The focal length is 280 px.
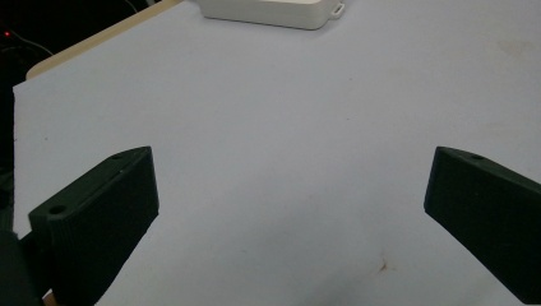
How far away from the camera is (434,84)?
0.210 m

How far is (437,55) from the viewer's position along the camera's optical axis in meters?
0.227

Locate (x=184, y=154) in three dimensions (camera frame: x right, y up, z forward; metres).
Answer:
(-0.069, -0.001, 0.220)

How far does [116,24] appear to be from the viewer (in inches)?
17.40

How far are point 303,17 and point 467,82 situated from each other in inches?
6.23

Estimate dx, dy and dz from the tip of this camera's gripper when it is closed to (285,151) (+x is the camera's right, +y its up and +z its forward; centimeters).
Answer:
(0.1, 0.4, 9.0)

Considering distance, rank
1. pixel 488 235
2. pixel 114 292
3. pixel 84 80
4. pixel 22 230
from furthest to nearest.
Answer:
pixel 84 80 → pixel 22 230 → pixel 114 292 → pixel 488 235

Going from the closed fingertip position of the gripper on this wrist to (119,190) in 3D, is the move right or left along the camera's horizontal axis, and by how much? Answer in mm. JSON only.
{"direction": "left", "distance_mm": 49}

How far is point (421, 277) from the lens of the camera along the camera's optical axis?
13.9cm

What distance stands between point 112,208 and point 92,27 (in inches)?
63.18

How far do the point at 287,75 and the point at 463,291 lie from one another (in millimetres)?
196

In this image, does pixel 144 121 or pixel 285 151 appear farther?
pixel 144 121

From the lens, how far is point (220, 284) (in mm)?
156

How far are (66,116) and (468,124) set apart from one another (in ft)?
1.178

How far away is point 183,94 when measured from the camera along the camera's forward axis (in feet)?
0.871

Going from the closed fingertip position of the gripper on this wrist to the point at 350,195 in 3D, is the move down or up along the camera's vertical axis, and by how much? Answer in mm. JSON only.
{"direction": "down", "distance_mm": 24}

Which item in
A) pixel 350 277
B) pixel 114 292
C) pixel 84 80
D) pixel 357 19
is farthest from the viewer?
pixel 84 80

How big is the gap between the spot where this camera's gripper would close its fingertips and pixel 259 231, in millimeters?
76

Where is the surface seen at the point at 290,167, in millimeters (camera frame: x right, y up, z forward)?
(14, -10, 193)

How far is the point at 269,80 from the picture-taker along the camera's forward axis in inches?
9.87

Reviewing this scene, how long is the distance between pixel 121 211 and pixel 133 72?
0.283 meters

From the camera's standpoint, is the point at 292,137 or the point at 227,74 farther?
the point at 227,74

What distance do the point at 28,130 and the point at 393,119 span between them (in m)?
0.350

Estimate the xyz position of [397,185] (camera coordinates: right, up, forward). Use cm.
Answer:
(7.8, -2.0, 16.9)

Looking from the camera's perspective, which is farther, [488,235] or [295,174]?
[295,174]

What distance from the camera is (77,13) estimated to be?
1271 millimetres

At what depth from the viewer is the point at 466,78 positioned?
20.7cm
